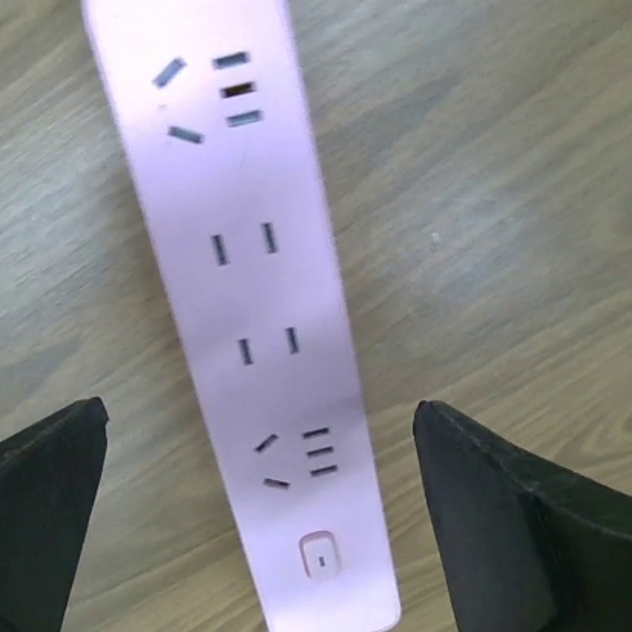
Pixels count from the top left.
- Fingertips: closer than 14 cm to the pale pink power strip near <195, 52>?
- Yes.
